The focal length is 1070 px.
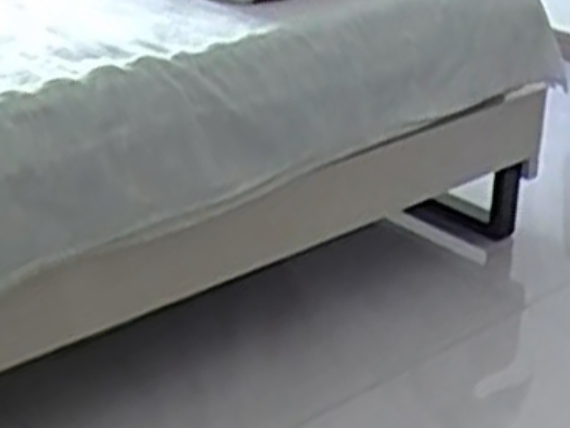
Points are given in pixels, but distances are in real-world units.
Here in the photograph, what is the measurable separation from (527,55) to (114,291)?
2.846ft

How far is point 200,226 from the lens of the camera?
1.475 meters

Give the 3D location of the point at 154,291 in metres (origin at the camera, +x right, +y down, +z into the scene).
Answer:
(-0.182, 0.109, 1.500)

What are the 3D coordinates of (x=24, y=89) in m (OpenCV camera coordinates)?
(-0.323, -0.154, 1.314)

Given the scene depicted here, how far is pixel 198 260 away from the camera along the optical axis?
4.994ft

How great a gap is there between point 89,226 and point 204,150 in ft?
0.665

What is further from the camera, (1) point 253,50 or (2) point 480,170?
(2) point 480,170

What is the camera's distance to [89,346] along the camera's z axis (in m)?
1.466

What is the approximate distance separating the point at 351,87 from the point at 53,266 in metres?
0.531

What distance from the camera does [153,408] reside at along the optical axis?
1493 mm

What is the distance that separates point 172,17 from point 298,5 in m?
0.193

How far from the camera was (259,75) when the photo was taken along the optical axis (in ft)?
4.858

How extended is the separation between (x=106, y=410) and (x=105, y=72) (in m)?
0.471

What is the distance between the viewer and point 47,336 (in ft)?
4.587

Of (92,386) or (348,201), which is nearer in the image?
(92,386)

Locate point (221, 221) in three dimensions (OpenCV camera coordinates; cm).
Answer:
(-8.8, 1.1, 150.3)

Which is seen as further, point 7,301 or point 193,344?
point 193,344

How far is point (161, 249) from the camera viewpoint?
4.747ft

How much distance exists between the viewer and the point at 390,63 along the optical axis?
162.2cm

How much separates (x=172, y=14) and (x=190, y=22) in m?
0.050

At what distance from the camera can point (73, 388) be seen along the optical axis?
57.88 inches

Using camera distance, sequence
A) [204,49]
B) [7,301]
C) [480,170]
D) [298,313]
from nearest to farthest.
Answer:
[7,301]
[204,49]
[298,313]
[480,170]

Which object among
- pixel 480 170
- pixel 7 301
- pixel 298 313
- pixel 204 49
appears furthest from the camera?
pixel 480 170
